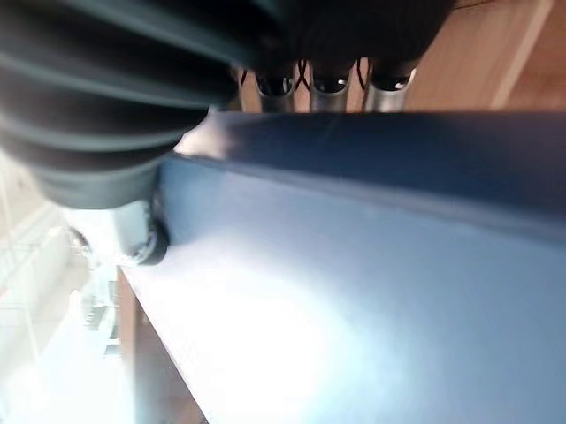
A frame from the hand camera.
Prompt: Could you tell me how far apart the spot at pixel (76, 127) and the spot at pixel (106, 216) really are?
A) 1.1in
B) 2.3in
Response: B

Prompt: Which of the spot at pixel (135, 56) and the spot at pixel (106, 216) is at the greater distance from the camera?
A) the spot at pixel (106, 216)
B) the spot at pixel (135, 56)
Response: A

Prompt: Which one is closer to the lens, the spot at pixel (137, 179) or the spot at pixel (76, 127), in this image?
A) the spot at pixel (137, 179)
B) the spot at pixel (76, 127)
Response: B

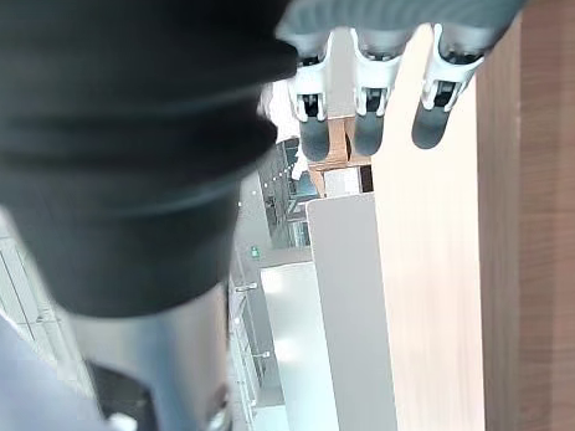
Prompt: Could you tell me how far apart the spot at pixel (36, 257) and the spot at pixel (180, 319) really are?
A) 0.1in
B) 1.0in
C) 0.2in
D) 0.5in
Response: B

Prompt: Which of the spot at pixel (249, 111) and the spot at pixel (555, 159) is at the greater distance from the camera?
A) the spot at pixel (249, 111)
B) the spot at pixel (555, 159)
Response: B

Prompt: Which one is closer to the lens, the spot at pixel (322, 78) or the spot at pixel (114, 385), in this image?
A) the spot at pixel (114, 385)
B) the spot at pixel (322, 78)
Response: A

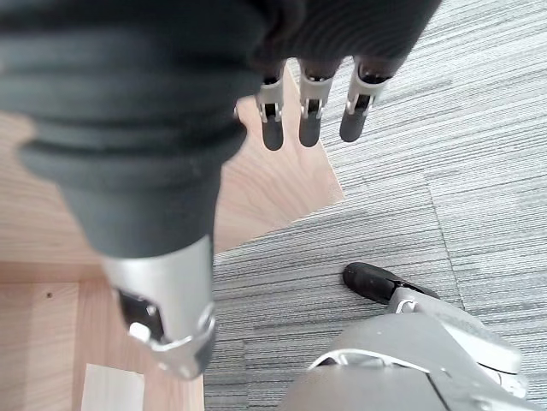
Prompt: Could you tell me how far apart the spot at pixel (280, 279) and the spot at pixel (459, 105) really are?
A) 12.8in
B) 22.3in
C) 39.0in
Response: B

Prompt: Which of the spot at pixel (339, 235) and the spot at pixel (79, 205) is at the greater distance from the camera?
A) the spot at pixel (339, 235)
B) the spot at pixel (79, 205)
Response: A

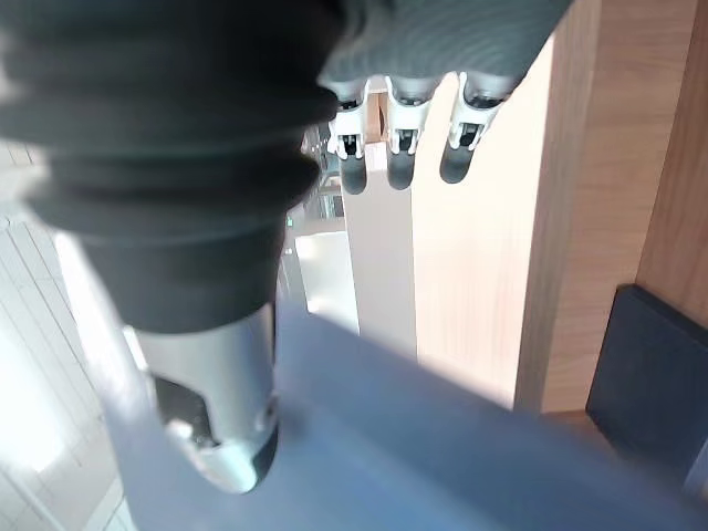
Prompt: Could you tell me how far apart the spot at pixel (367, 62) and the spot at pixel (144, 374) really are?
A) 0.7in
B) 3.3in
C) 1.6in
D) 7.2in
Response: B

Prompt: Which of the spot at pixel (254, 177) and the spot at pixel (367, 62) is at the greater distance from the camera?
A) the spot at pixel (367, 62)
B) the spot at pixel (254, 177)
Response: A

